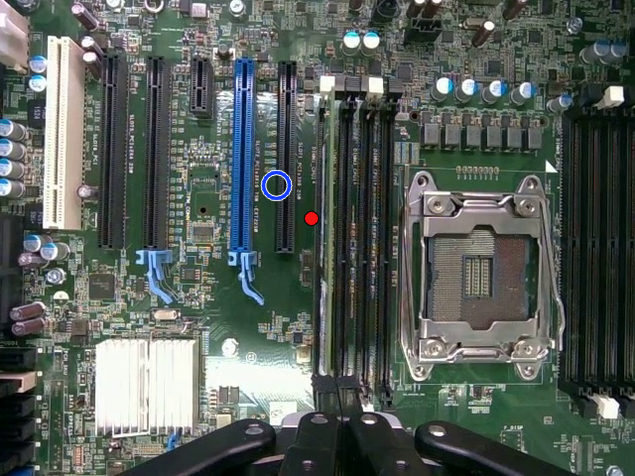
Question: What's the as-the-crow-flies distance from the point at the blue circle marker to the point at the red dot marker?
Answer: 0.9 inches.

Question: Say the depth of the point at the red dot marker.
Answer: 7.6 inches.

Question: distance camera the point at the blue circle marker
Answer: 7.6 inches.

